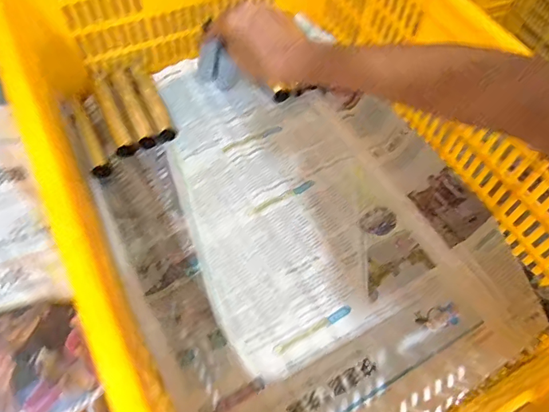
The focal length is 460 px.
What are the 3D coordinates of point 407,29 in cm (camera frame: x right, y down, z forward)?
(15.6, -20.6, 52.8)

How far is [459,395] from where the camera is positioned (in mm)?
448

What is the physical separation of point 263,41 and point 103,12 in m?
0.252

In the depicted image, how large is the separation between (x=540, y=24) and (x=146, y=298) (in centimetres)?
136.3

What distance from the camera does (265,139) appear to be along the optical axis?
59.5 centimetres

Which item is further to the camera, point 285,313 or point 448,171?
point 448,171

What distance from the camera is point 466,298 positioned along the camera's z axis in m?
0.497

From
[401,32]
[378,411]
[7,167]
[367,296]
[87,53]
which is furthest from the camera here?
[87,53]

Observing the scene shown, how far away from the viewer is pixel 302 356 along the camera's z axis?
17.96 inches

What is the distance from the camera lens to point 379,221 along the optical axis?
540 millimetres

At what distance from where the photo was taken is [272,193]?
0.557 metres

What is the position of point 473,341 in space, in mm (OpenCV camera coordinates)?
(206, 141, 474)

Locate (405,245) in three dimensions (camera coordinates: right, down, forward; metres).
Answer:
(0.150, 0.045, 0.526)

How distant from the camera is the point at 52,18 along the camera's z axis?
54.6cm

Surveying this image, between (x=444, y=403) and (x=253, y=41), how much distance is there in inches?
15.71

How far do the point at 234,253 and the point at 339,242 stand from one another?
0.119m

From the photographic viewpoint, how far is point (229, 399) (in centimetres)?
43.5

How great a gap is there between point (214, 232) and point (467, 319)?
0.291m

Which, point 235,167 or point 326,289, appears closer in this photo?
point 326,289

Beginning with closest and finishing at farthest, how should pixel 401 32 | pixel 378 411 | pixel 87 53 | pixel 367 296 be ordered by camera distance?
pixel 378 411 < pixel 367 296 < pixel 401 32 < pixel 87 53

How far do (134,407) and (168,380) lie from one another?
203mm

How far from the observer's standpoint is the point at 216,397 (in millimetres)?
436

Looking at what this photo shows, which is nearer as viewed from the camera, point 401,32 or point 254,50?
point 254,50
